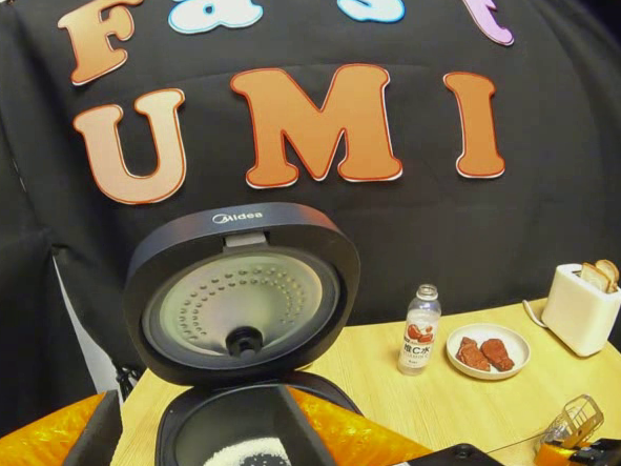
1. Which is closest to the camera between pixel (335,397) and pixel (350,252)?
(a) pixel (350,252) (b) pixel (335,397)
a
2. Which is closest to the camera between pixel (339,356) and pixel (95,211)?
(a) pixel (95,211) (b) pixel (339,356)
b
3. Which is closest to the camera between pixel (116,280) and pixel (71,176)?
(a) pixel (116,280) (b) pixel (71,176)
b
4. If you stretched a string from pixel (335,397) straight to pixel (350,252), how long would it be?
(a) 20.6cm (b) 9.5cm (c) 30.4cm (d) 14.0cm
a
